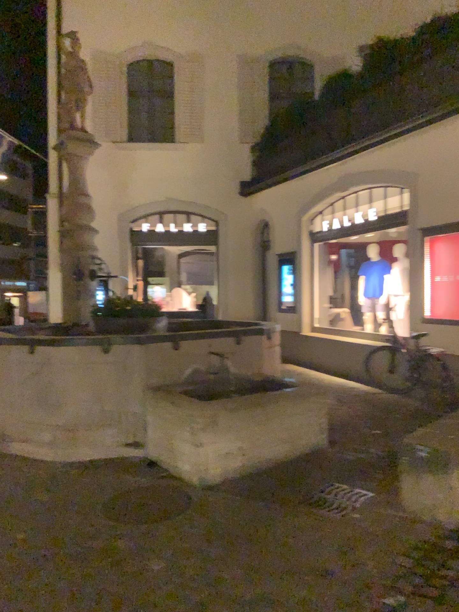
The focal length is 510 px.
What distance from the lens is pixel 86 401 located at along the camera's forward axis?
4.68 meters

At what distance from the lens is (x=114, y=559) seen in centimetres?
292

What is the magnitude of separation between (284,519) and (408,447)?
962 mm

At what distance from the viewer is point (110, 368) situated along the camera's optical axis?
4.70 m

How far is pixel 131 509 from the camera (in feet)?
11.6

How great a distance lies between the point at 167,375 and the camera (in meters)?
4.91

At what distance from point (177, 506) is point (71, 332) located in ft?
6.37

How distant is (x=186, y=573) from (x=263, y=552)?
0.47 metres

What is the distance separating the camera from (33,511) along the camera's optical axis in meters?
3.57

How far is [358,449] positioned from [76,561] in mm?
2562

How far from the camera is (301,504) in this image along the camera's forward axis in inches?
141

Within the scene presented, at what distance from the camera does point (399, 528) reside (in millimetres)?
3176

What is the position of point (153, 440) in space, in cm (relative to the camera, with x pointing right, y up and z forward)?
(-63, -118, 429)

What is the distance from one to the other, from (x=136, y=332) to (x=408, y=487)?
8.66ft

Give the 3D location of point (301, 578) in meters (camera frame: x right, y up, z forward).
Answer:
(0.38, -1.47, 2.69)

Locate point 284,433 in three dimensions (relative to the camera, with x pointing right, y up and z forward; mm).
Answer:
(474, -1131, 4332)

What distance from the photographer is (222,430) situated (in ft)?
13.2
